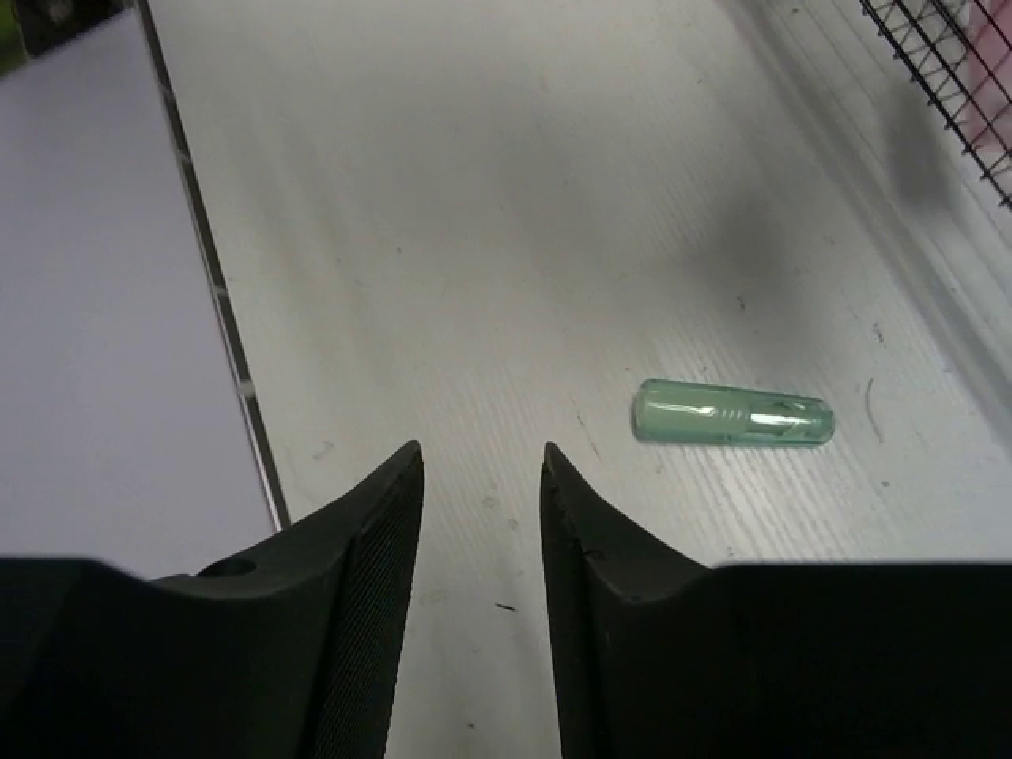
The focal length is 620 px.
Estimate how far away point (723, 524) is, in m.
0.27
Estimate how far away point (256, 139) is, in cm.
36.8
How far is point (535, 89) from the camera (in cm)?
33.9
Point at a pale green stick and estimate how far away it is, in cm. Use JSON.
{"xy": [729, 413], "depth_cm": 27.2}
